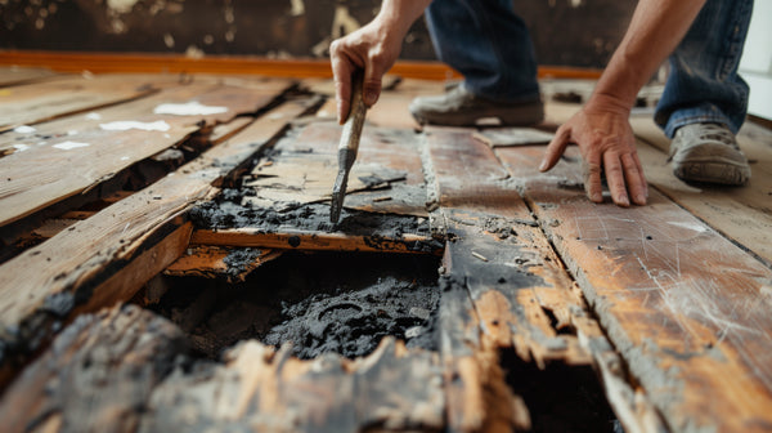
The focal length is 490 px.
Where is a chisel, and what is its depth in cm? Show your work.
Pixel: (348, 146)
Endpoints: (333, 223), (362, 71)
Size in the image = √((362 − 333)² + (223 − 71)²) = 155 px
Real size ≈ 19.7 cm
Depth = focal length × real size / size in the image = 490 × 19.7 / 155 = 62.3 cm
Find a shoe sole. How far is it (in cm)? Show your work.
Pixel: (498, 114)
Endpoints: (416, 119), (543, 115)
Size in the image = √((543 − 416)² + (119 − 115)²) = 127 px
Real size ≈ 27.9 cm
Depth = focal length × real size / size in the image = 490 × 27.9 / 127 = 107.6 cm
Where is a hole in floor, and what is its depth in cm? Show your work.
Pixel: (309, 303)
Endpoints: (149, 308), (438, 298)
Size in the image = √((438 − 149)² + (308 − 298)²) = 289 px
Real size ≈ 35.6 cm
Depth = focal length × real size / size in the image = 490 × 35.6 / 289 = 60.4 cm
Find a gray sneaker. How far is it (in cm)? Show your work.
Pixel: (474, 110)
Endpoints: (411, 107), (543, 112)
Size in the image = √((543 − 411)² + (112 − 107)²) = 132 px
Real size ≈ 28.4 cm
Depth = focal length × real size / size in the image = 490 × 28.4 / 132 = 105.4 cm
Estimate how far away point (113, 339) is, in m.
0.41
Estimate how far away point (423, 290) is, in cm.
59.6
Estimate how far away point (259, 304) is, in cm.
63.5
